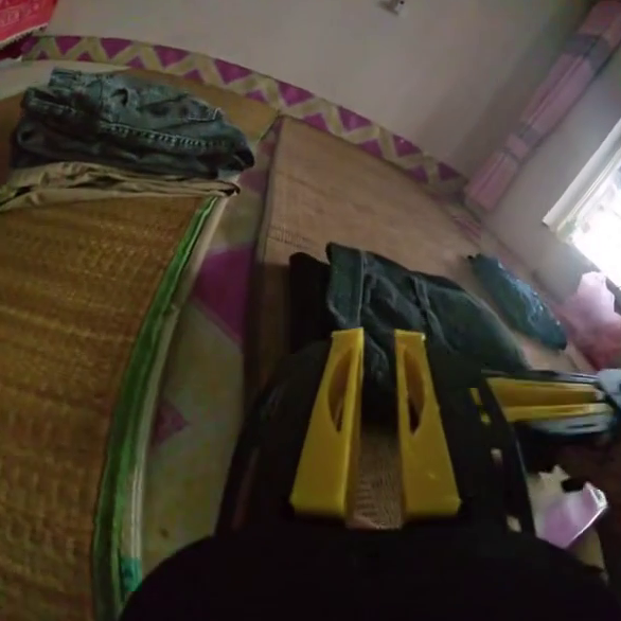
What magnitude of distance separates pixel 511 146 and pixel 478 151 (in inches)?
11.09

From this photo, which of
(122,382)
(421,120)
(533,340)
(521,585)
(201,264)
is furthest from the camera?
(421,120)

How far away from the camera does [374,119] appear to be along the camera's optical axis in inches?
61.24

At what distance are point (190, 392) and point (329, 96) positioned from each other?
176.1 centimetres

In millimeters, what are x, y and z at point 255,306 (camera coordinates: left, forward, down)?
(64, 353, -5)

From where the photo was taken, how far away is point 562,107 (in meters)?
1.103

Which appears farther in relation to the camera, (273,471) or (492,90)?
(492,90)

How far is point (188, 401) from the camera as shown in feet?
0.810

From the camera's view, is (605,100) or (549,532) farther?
(605,100)

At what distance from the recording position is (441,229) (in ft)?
3.331

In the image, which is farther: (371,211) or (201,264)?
(371,211)

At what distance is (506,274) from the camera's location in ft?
2.361

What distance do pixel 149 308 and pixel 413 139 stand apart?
6.189 feet

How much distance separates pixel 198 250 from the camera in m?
0.376

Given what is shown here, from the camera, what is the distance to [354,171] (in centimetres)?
106.9

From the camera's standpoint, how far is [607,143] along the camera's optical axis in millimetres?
940

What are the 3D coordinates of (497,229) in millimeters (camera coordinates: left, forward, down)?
(-1130, 1575, -528)

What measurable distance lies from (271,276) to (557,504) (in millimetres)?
521

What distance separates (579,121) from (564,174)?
375 millimetres

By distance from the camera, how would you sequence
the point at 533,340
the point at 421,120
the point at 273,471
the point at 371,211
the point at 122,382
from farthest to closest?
the point at 421,120 > the point at 371,211 > the point at 533,340 > the point at 122,382 > the point at 273,471

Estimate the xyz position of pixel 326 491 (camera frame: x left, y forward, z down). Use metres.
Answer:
(-0.002, 0.062, 0.041)

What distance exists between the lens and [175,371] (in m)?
0.262

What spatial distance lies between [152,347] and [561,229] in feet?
6.108
